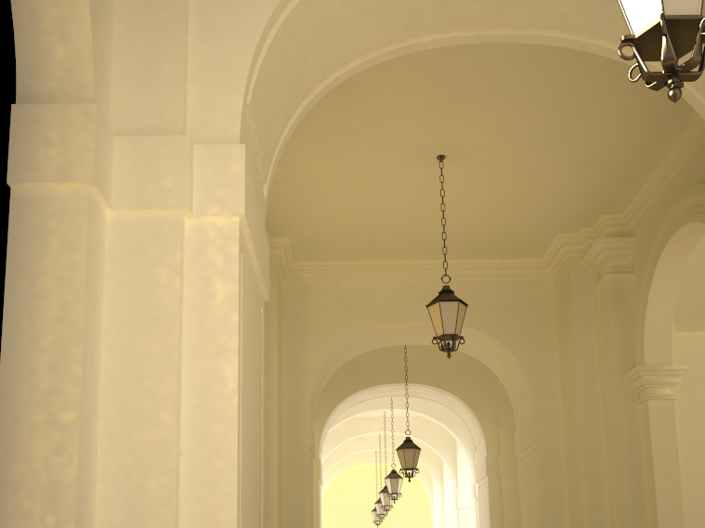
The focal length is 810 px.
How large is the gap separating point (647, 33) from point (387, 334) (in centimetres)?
1091

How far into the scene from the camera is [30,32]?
4.51 m

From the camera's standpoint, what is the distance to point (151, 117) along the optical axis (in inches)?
187

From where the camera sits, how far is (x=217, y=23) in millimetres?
5099

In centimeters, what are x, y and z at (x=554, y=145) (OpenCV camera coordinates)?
(242, -139, 1017)

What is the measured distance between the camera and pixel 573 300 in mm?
12428

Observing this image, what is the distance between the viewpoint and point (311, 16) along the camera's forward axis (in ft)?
18.5

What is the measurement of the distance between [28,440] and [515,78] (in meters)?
6.61

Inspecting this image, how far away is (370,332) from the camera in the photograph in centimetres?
1352

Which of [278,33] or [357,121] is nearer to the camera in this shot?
[278,33]

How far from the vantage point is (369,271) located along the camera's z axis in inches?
533

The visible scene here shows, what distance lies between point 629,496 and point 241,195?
8.14 meters

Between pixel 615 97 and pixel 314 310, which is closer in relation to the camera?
pixel 615 97

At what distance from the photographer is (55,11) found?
14.8 ft

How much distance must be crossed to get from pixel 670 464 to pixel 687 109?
174 inches

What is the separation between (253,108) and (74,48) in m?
1.12

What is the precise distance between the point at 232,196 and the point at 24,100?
1.14 m

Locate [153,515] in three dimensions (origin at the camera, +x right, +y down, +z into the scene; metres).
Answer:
(-1.01, 1.26, 3.96)

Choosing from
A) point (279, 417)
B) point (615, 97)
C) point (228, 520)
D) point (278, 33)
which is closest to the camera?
point (228, 520)

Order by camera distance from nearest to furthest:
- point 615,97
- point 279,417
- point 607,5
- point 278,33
point 278,33 < point 607,5 < point 615,97 < point 279,417

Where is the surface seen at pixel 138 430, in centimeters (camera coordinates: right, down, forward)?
(-110, 85, 412)

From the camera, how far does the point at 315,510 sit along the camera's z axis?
16.5 m

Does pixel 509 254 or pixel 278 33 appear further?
pixel 509 254
